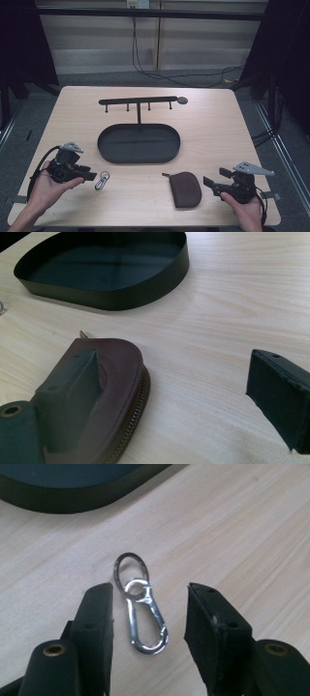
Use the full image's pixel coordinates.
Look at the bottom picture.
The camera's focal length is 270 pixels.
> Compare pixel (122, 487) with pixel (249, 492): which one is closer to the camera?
Pixel (122, 487)
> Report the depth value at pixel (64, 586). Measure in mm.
165 millimetres
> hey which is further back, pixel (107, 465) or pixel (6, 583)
Pixel (107, 465)
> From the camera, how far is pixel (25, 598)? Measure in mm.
155 millimetres
